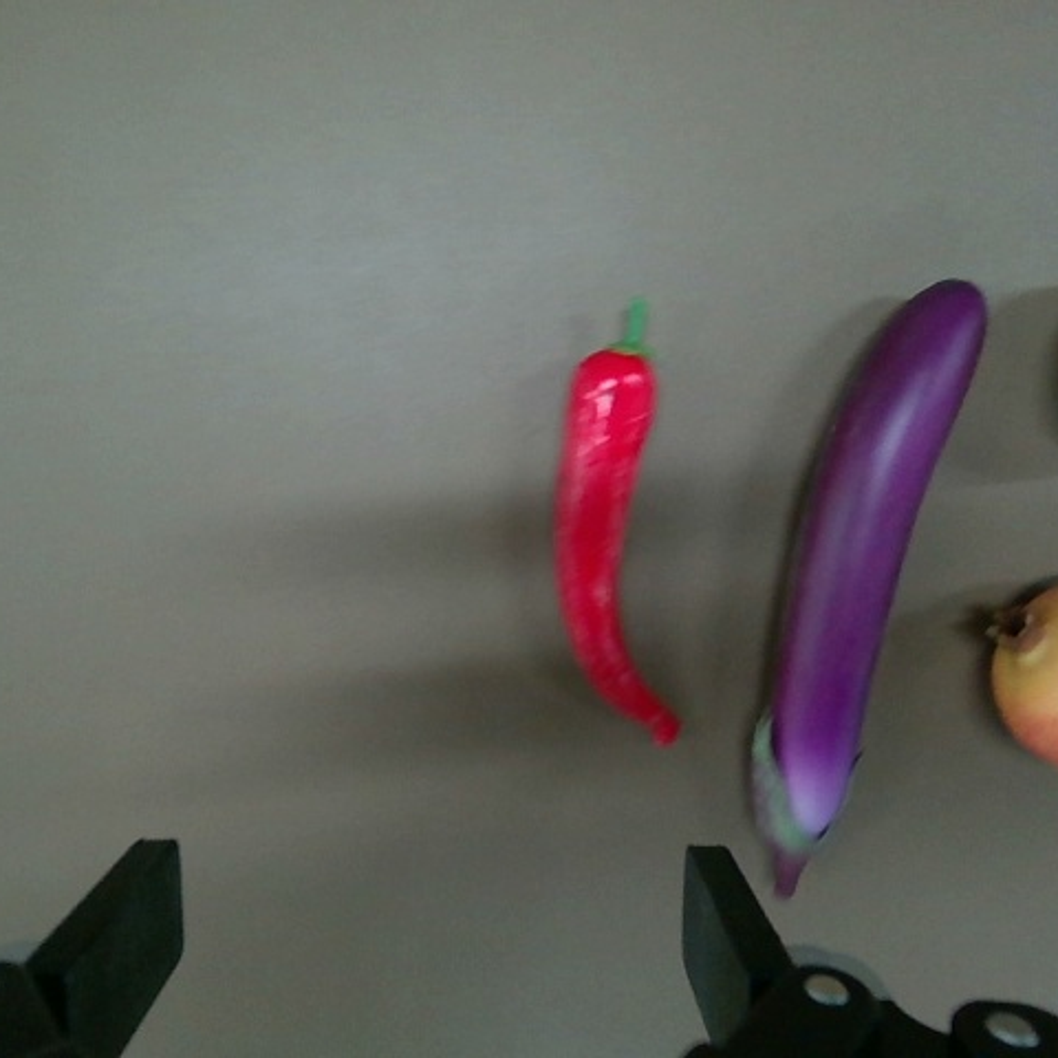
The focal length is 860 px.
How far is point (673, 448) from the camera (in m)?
0.336
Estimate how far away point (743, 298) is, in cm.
32.6
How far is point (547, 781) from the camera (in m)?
0.357
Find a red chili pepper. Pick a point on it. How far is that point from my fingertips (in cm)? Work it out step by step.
Where the fingertips would meet: at (435, 861), depth ≈ 16.4 cm
Red chili pepper: at (611, 386), depth ≈ 30.6 cm
Ahead = object depth - fingertip depth = 30.6 - 16.4 = 14.2 cm
Right of the fingertips ≈ 5.4 cm
Down from the fingertips ≈ -11.7 cm
Distance = sqrt(ahead^2 + right^2 + down^2) = sqrt(14.2^2 + 5.4^2 + (-11.7)^2) = 19.2 cm
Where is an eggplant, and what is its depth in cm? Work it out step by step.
Pixel: (902, 402)
Edges: (767, 840), (935, 285)
Size in pixels = sqrt((935 - 767)^2 + (840 - 285)^2) = 580 px
Physical size ≈ 22.1 cm
Depth = focal length * physical size / size in pixels = 860 * 22.1 / 580 = 32.8 cm
